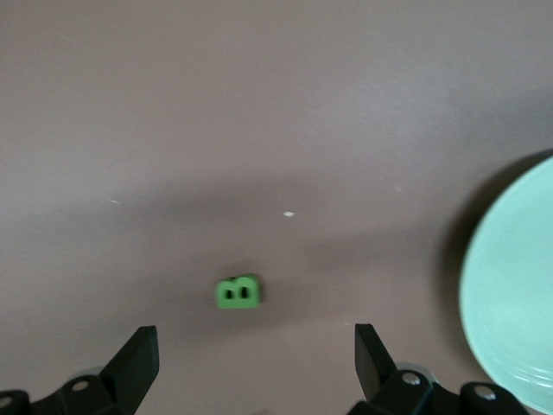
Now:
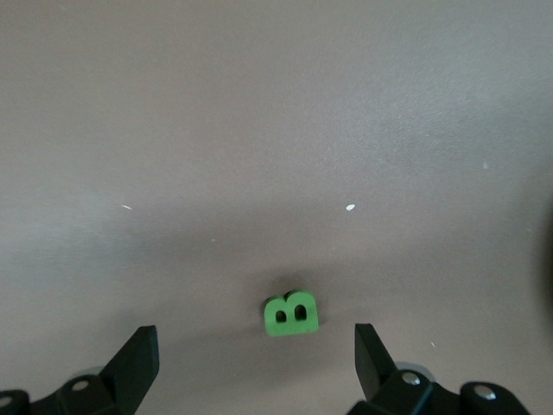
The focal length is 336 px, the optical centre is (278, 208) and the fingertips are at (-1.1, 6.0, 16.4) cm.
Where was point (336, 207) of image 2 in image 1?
[277, 214]
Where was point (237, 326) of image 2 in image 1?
[194, 298]
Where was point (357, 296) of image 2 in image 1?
[289, 283]
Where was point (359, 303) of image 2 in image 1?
[291, 288]
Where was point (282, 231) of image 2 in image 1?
[233, 229]
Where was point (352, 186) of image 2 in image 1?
[290, 198]
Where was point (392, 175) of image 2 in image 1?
[324, 191]
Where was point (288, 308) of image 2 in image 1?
[234, 288]
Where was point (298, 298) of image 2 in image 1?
[243, 282]
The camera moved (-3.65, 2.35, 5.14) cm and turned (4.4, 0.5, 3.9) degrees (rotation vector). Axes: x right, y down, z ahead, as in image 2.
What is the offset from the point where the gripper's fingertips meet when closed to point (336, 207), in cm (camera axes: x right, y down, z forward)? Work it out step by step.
In image 1: (277, 214)
Lens distortion: small
Corrected for the turn = (277, 214) rotated by (-4.4, -0.5, -3.9) degrees = (275, 240)
Shift in x = 275 − 336 = -61 px
Pixels from centre = 275 − 278 = -3 px
Depth = (focal length × move right − pixels from centre × move ahead) / shift = (336 × (-3.65) − (-3) × 5.14) / (-61) = (-1226.4 − (-15.42)) / (-61) = -1210.98 / (-61) = 19.9 cm
Right of the camera = (x − centre x) × depth / focal length = (336 − 278) × 19.9 / 336 = 3.4 cm
Down from the camera = (y − centre y) × depth / focal length = (207 − 208) × 19.9 / 336 = -0.1 cm
From the fingertips = (right, down, depth) − fingertips = (3.4, -0.1, 19.9) − (-1.1, 6.0, 16.4) = (4.5, -6.1, 3.5) cm
Between the fingers? no
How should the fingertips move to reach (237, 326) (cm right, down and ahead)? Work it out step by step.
In image 1: (194, 298)
Lens distortion: small
Corrected for the turn = (194, 298) rotated by (-4.4, -0.5, -3.9) degrees = (196, 332)
Shift in x = 196 − 237 = -41 px
Pixels from centre = 196 − 278 = -82 px
Depth = (focal length × move right − pixels from centre × move ahead) / shift = (336 × (-3.65) − (-82) × 5.14) / (-41) = (-1226.4 − (-421.48)) / (-41) = -804.92 / (-41) = 19.6 cm
Right of the camera = (x − centre x) × depth / focal length = (237 − 278) × 19.6 / 336 = -2.4 cm
Down from the camera = (y − centre y) × depth / focal length = (326 − 208) × 19.6 / 336 = 6.9 cm
From the fingertips = (right, down, depth) − fingertips = (-2.4, 6.9, 19.6) − (-1.1, 6.0, 16.4) = (-1.3, 0.9, 3.2) cm
Between the fingers? no
